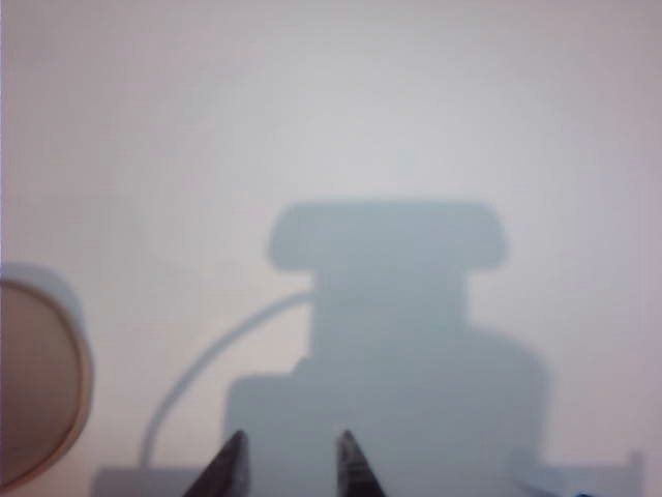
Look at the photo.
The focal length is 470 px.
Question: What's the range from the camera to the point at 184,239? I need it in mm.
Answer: around 172 mm

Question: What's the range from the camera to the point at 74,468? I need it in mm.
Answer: around 161 mm

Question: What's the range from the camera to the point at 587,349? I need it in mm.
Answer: around 165 mm

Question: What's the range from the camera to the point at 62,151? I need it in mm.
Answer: around 178 mm

